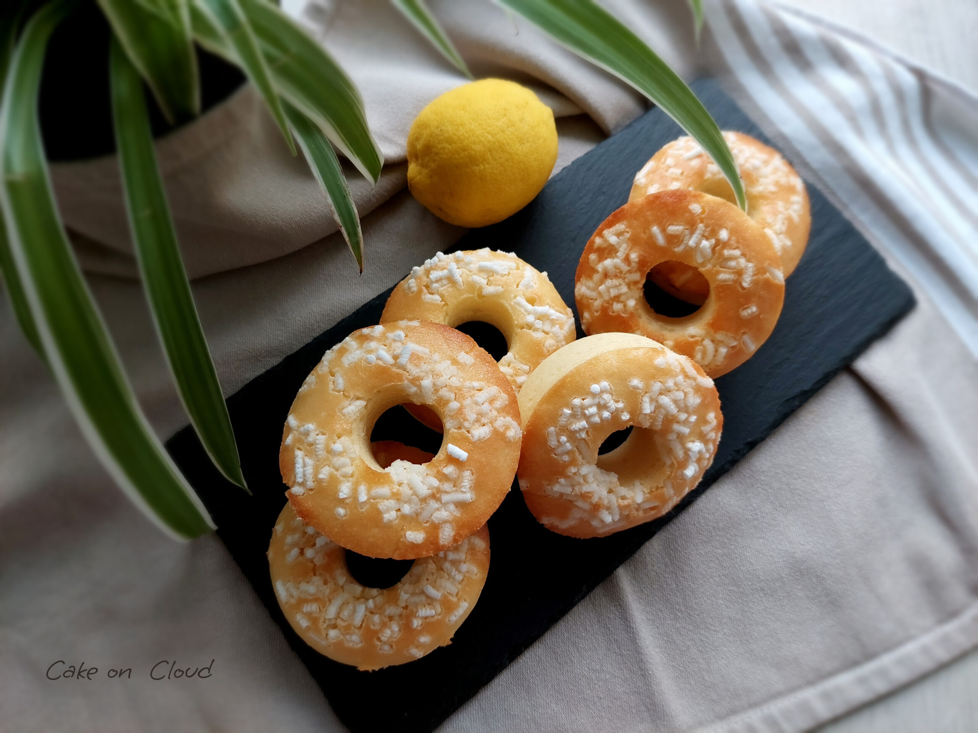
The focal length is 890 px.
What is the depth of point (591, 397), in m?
0.333
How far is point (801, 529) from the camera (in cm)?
39.7
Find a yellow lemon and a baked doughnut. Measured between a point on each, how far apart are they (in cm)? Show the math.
Yellow lemon: at (480, 152), depth ~ 35.7 cm
Baked doughnut: at (400, 487), depth ~ 31.9 cm
Offset across the image ~ 13.2 cm
Depth offset = 35.7 - 31.9 = 3.8 cm
Total distance = sqrt(offset across the image**2 + depth offset**2) = sqrt(13.2**2 + 3.8**2) = 13.7 cm
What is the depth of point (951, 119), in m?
0.454
